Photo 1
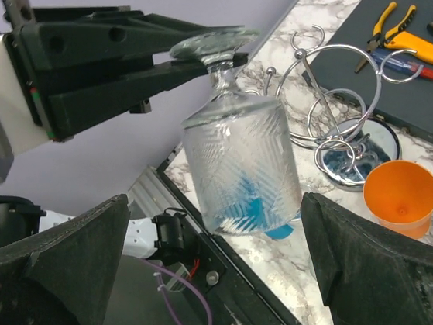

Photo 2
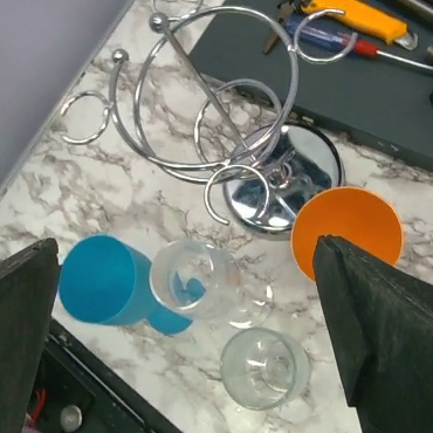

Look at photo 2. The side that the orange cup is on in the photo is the right.
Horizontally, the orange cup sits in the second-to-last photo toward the right.
